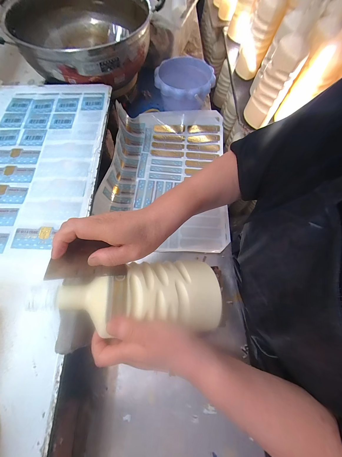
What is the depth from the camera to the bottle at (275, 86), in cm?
46.8
